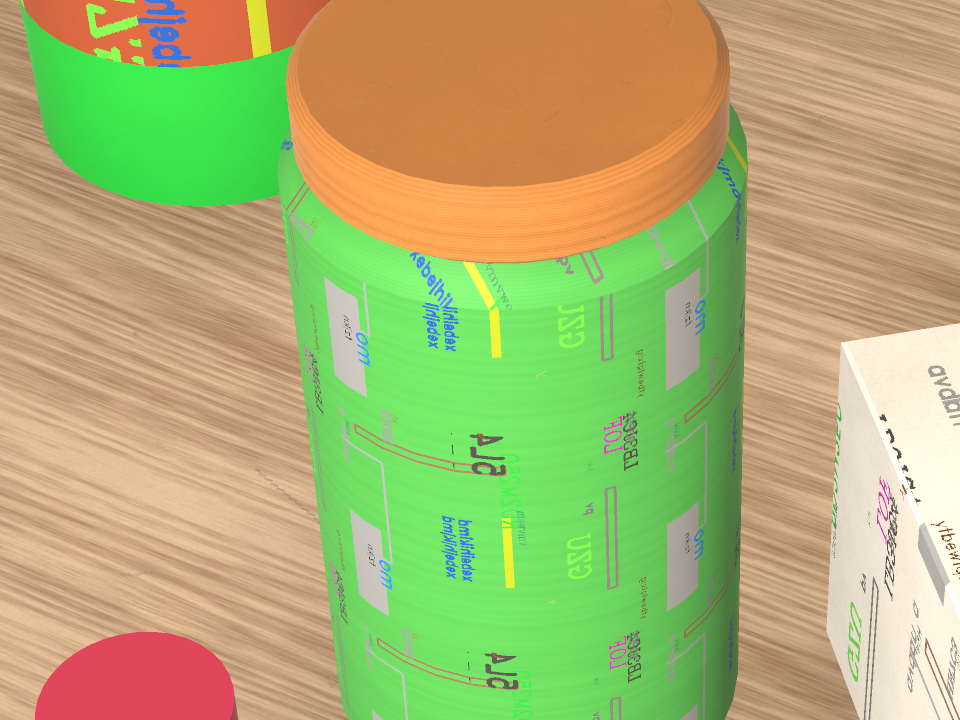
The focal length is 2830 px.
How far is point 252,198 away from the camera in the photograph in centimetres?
66.1

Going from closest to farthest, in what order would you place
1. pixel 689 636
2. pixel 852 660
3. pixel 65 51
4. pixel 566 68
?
pixel 566 68 → pixel 689 636 → pixel 852 660 → pixel 65 51

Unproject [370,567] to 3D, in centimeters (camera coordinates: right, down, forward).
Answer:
(-1.9, 3.6, 48.6)

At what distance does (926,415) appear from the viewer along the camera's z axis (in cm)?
48.6

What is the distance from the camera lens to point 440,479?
18.11 inches

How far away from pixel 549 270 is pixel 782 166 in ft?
0.784

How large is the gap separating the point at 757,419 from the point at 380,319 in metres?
0.174

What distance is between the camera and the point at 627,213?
16.92 inches

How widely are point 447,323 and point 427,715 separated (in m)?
0.096

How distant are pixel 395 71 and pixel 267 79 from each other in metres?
0.199

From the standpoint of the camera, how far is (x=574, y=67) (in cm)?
44.4

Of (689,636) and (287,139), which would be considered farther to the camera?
(689,636)

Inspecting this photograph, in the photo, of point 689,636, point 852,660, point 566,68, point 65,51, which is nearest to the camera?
point 566,68

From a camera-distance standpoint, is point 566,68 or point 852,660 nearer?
point 566,68

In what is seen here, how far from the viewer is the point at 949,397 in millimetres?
489

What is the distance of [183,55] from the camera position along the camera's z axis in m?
0.632

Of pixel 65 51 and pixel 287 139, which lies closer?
pixel 287 139

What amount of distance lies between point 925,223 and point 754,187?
0.134 feet

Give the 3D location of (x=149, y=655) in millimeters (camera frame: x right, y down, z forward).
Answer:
(-51, 45, 433)

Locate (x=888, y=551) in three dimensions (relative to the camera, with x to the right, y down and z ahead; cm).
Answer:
(7.1, 3.3, 49.1)

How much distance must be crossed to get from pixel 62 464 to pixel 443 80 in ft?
0.616

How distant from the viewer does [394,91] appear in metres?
0.442

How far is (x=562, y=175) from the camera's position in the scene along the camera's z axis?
16.69 inches
